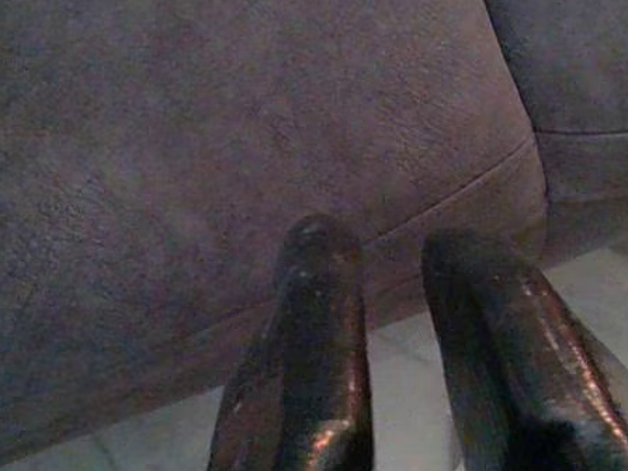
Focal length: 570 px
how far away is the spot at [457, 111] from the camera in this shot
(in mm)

approximately 274 mm

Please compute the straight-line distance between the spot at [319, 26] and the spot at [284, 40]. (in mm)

approximately 18 mm

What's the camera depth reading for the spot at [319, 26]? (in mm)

approximately 267 mm

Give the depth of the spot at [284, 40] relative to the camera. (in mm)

approximately 265 mm

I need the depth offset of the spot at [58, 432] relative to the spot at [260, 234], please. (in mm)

approximately 58 mm

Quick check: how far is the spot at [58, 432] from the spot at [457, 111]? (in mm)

approximately 280 mm

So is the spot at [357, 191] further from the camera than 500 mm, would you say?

no

